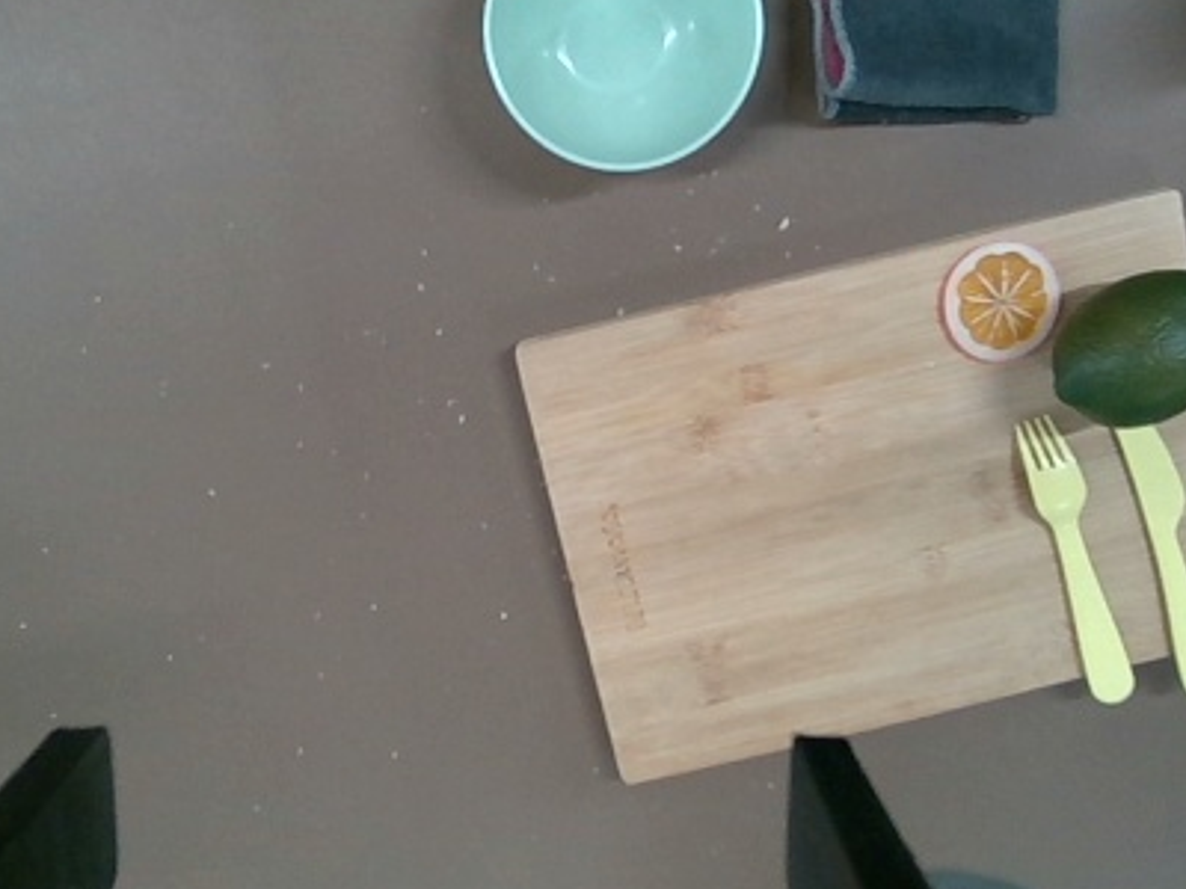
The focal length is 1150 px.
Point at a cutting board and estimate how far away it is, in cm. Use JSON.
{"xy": [804, 534], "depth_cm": 57.1}
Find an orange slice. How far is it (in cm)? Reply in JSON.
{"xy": [1000, 294], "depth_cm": 54.8}
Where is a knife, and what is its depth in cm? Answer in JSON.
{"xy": [1145, 457], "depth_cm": 56.3}
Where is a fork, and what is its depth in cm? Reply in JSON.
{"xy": [1054, 472], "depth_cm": 55.7}
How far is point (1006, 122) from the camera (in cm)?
55.1
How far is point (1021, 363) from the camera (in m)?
0.56
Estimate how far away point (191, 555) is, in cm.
58.2
